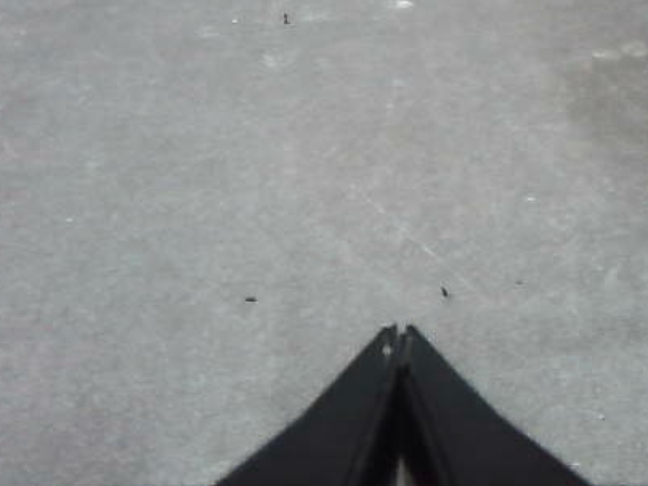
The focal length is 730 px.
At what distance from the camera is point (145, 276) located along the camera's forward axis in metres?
0.292

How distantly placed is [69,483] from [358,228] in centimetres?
13.7

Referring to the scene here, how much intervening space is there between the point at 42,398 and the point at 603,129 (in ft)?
0.855

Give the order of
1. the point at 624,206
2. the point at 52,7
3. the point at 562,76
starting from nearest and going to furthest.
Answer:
the point at 624,206 → the point at 562,76 → the point at 52,7

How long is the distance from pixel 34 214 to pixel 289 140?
0.380 feet

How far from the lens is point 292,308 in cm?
27.1

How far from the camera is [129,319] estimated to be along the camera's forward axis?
0.906 feet

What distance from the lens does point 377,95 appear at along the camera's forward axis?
37.7cm

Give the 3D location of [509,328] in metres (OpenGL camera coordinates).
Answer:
(0.065, -0.030, -0.251)

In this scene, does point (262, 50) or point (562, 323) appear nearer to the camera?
point (562, 323)

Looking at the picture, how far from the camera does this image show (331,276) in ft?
0.921

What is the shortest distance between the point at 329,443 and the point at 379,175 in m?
0.242

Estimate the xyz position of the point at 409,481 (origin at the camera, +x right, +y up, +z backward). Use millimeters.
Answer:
(13, -37, -114)

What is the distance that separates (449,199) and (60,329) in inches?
6.25

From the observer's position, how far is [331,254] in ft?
0.952

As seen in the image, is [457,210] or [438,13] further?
[438,13]

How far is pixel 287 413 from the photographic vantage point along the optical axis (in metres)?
0.237

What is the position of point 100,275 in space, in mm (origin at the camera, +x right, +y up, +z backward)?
(-86, -12, -296)

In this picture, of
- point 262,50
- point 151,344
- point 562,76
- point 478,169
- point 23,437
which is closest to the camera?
point 23,437

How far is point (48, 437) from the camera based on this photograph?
242 mm

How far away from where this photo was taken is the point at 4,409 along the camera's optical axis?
0.252 metres

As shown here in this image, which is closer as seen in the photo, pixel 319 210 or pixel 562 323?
pixel 562 323

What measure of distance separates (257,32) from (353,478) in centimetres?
39.9
